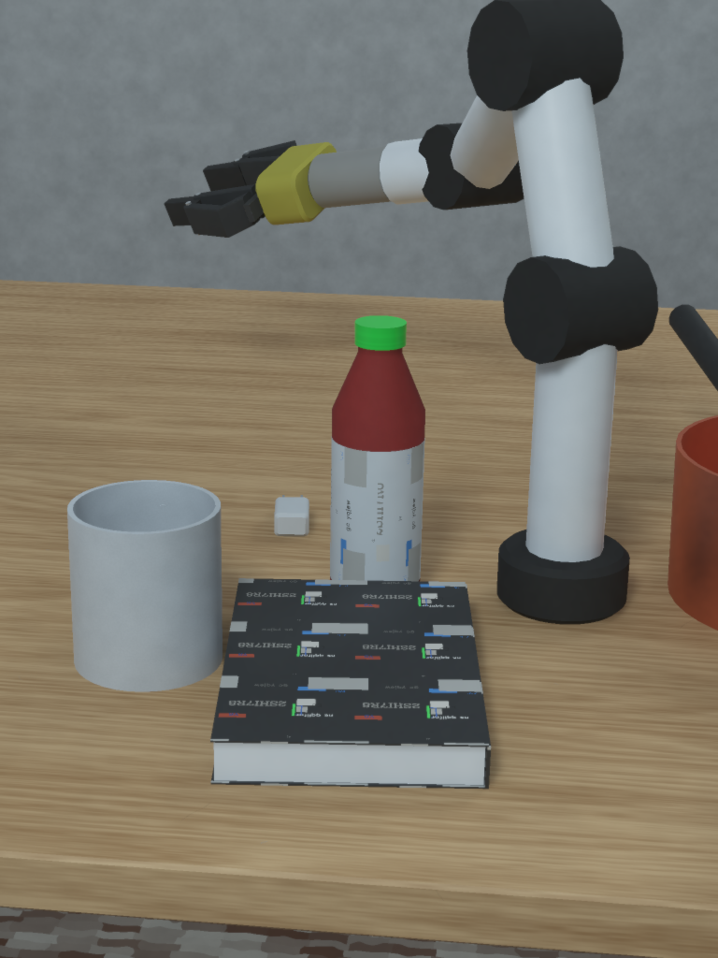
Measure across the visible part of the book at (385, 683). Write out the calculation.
Actual span ≈ 13.4 cm
Edge pixels: (221, 681), (480, 685)
Span in the image = sqrt((480 - 221)^2 + (685 - 681)^2) = 259 px
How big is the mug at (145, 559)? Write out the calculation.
Actual span ≈ 12.3 cm
Edge pixels: (142, 480), (150, 690)
Span in the image = sqrt((150 - 142)^2 + (690 - 480)^2) = 210 px
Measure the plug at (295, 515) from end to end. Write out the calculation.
Actual span ≈ 2.2 cm
Edge pixels: (275, 515), (308, 515)
Span in the image = 308 - 275 = 33 px
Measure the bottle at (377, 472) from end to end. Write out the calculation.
Actual span ≈ 15.7 cm
Edge pixels: (375, 580), (380, 315)
Span in the image = sqrt((380 - 375)^2 + (580 - 315)^2) = 265 px
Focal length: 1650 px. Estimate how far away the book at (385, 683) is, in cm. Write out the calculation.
Distance = focal length * actual span / span in the image = 1650 * 13.4 / 259 = 85.4 cm
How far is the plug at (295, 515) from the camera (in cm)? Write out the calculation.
Distance = focal length * actual span / span in the image = 1650 * 2.2 / 33 = 110.0 cm
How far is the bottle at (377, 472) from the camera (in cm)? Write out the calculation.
Distance = focal length * actual span / span in the image = 1650 * 15.7 / 265 = 97.8 cm
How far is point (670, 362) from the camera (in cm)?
153.1
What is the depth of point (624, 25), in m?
4.046
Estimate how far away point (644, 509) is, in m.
1.166
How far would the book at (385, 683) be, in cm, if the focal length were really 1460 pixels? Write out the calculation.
Distance = focal length * actual span / span in the image = 1460 * 13.4 / 259 = 75.5 cm
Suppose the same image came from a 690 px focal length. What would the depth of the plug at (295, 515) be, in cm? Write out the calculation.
Distance = focal length * actual span / span in the image = 690 * 2.2 / 33 = 46.0 cm
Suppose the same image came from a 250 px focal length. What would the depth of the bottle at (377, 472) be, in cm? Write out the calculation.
Distance = focal length * actual span / span in the image = 250 * 15.7 / 265 = 14.8 cm
